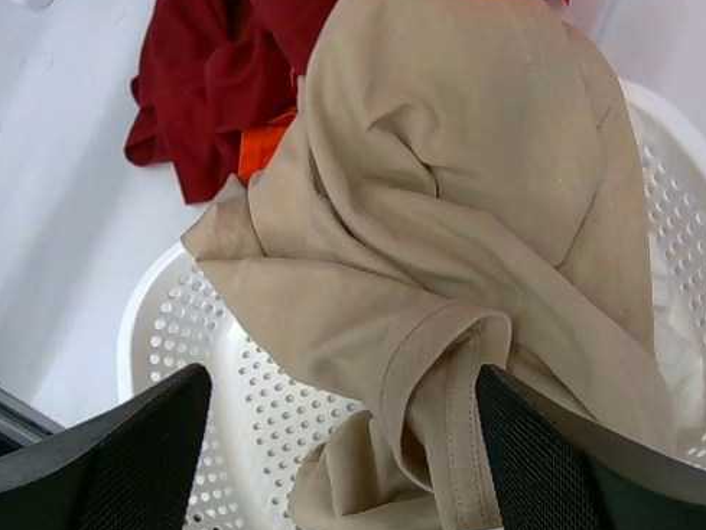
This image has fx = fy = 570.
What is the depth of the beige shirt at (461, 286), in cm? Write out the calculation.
Physical size ≈ 18.7 cm
Opposite edges: (277, 359), (644, 215)
Size in the image = √((644 − 277)² + (359 − 215)²) = 394 px
Distance = focal length × physical size ÷ size in the image = 570 × 18.7 ÷ 394 = 27.1 cm
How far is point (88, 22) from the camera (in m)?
0.579
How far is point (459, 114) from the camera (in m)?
0.249
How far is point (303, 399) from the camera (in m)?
0.393
